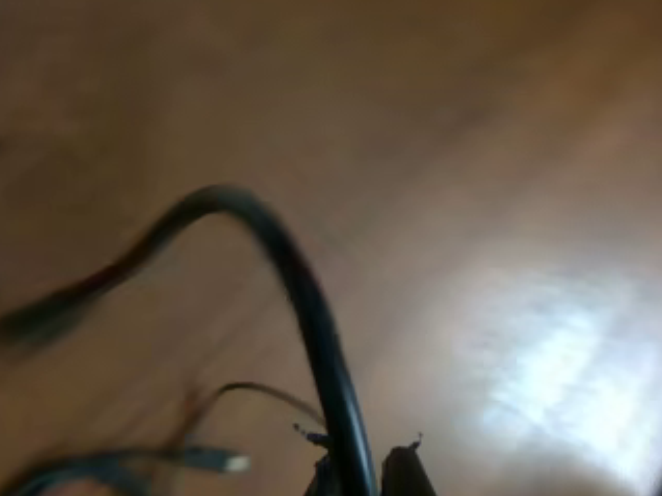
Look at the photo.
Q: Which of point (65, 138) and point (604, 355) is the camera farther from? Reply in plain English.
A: Looking at point (65, 138) and point (604, 355), the one further back is point (604, 355).
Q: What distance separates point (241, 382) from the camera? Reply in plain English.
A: The photo places point (241, 382) at a depth of 40.9cm.
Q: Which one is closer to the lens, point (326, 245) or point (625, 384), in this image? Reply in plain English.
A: Between point (326, 245) and point (625, 384), the one closer to the camera is point (326, 245).
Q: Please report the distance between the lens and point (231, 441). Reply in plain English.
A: The camera's distance to point (231, 441) comes out to 40.2cm.
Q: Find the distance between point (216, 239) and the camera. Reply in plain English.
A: Looking through the camera, point (216, 239) is about 41.7cm away.
